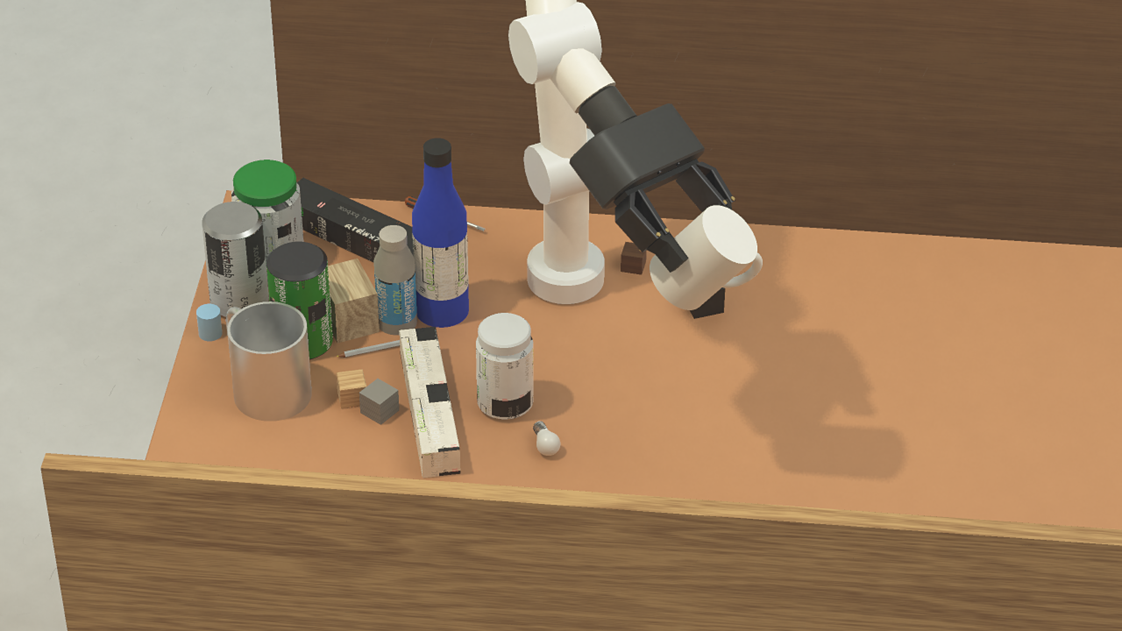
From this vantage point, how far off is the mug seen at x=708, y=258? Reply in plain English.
The mug seen at x=708, y=258 sits about 271 cm away.
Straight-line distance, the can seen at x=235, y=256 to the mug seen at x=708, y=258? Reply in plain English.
I get 60 cm.
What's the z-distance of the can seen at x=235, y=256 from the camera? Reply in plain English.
Close to 303 cm.
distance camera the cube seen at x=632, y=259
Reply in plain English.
I'd estimate 315 cm.
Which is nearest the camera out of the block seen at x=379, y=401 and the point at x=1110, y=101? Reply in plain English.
The block seen at x=379, y=401.
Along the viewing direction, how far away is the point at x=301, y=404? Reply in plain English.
Roughly 298 cm.
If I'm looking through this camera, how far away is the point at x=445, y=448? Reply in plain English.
289 cm, roughly.
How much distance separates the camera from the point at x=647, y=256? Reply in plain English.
Its depth is about 318 cm.
